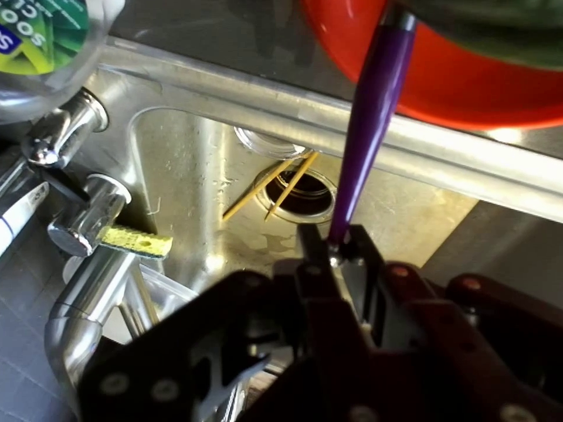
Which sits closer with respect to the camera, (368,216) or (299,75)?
(299,75)

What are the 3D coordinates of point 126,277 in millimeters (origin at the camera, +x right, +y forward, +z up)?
(-173, 469, -74)

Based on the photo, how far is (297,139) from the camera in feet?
0.930

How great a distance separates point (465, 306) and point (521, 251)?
0.370 m

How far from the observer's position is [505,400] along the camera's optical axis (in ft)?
0.247

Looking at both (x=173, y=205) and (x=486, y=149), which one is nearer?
(x=486, y=149)

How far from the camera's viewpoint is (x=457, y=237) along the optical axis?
52.0cm

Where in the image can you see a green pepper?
(543,36)

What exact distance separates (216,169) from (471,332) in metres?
0.465

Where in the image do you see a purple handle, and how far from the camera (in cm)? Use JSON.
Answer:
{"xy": [371, 116], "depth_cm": 13.6}

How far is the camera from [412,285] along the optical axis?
0.125m

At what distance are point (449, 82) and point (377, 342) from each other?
0.112 m

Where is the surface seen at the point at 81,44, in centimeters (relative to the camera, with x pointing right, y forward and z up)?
(-9.6, 20.2, 8.0)

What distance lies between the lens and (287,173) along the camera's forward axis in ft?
1.763

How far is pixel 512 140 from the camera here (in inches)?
9.53

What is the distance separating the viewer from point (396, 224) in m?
0.548

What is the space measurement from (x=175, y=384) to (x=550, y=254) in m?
0.395

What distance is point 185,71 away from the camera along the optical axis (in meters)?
0.267

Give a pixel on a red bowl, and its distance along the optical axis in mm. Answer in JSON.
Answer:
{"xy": [467, 111], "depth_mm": 179}

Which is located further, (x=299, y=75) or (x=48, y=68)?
(x=299, y=75)
